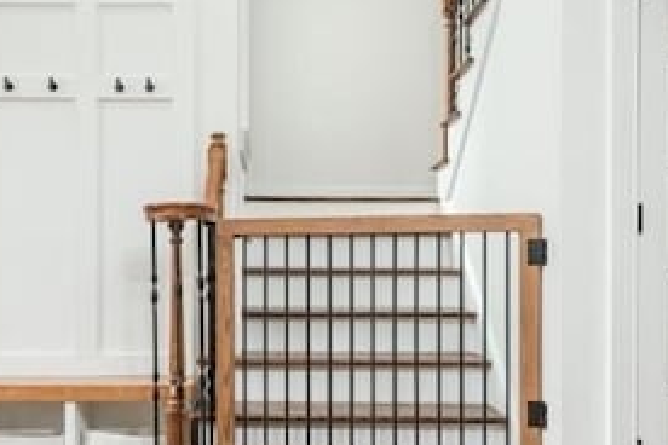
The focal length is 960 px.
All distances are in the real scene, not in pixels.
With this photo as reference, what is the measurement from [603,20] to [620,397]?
1262 mm

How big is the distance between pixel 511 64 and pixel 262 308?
160 cm

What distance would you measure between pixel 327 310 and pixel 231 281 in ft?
2.79

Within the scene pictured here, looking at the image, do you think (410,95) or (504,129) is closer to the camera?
(504,129)

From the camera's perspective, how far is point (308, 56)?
6553 mm

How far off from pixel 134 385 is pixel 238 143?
140cm

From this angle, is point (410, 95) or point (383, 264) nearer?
point (383, 264)

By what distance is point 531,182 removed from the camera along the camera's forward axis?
3646mm

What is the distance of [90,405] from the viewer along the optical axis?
4.25 m

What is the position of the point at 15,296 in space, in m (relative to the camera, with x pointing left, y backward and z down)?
(1.45, -4.30, 0.34)

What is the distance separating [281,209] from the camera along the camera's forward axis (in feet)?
18.6

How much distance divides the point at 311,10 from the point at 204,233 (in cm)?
300

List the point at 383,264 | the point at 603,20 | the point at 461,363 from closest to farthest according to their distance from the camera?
the point at 603,20 → the point at 461,363 → the point at 383,264

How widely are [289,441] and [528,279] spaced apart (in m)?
1.14

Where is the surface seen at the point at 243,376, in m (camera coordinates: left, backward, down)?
(0.39, -4.08, 0.66)

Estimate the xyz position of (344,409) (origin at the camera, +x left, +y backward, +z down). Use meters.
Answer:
(-0.04, -3.90, 0.76)

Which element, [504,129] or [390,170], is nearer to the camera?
[504,129]

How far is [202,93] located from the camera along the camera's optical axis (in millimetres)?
4430

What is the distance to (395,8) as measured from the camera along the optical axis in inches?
260

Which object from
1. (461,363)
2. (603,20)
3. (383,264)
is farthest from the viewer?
(383,264)

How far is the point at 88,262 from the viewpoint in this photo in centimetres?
433

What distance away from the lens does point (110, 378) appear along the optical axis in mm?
4211

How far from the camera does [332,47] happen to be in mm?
6562
